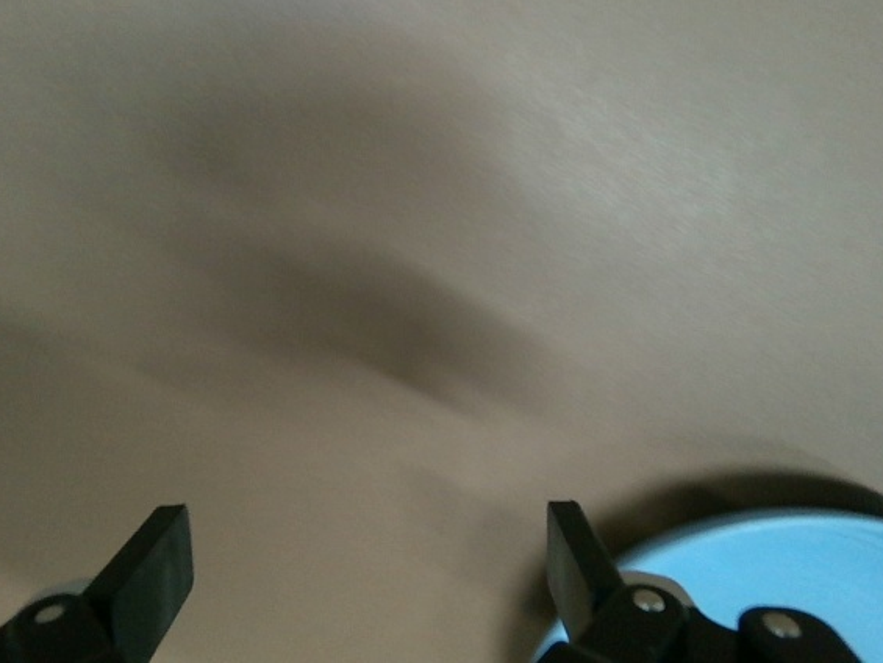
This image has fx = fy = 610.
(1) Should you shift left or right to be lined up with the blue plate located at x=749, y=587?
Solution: I'm going with right.
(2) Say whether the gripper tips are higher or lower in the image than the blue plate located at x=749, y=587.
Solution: The gripper tips are higher in the image.
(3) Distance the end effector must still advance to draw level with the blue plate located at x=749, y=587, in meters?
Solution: 0.052 meters forward.
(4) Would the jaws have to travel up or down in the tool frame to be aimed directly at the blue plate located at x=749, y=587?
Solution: Move the gripper down.
